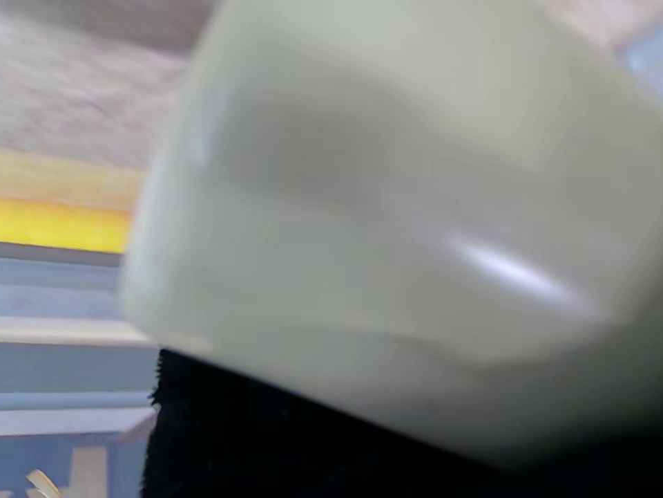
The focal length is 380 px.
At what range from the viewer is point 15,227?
505 mm

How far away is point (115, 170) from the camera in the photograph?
0.361m

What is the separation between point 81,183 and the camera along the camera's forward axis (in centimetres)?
40.8

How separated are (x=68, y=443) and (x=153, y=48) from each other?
0.487 meters

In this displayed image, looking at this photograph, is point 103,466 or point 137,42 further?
point 103,466

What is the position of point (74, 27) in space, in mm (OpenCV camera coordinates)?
(-114, -99, 178)

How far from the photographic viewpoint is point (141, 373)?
0.509 metres

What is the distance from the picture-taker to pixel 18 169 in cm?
38.4

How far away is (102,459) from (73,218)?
0.991 ft

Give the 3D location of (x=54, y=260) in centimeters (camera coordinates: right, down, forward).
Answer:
(-35.1, 1.5, 51.2)

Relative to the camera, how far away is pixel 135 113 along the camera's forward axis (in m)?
0.251

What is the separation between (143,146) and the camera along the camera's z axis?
30.2 cm

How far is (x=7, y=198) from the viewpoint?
488 millimetres

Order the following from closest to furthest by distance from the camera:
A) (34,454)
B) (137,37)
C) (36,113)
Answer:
(137,37), (36,113), (34,454)

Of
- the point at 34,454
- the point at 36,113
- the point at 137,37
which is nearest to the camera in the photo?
the point at 137,37

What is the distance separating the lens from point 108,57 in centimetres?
19.8

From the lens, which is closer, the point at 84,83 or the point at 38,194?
the point at 84,83

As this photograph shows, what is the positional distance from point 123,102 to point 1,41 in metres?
0.058

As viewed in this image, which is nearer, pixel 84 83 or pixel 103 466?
pixel 84 83

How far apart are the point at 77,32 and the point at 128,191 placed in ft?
0.859

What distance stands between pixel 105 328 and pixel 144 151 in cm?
30.3

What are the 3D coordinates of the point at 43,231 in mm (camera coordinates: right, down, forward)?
(-365, -22, 513)

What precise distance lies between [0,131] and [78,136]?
58mm
